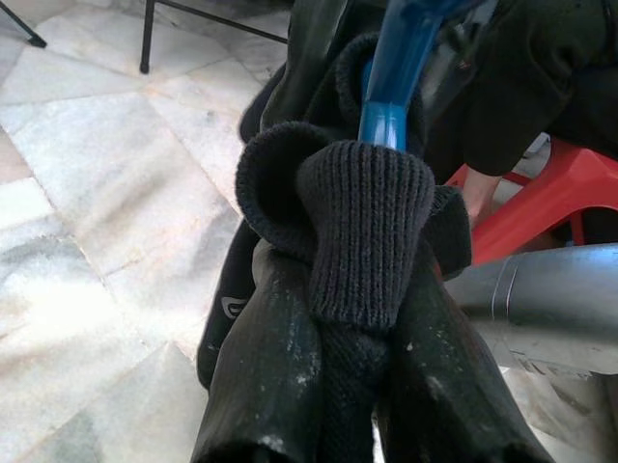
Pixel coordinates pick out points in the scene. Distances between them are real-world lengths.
Query: What's the length of the vector from point (70,210) to point (131,76)?
Result: 16.8 inches
Query: Depth reading at point (171,68)?
Result: 41.9 inches
Query: Depth check: is point (412,164) in front of point (550,82) from the camera's point of view? Yes or no?
Result: Yes
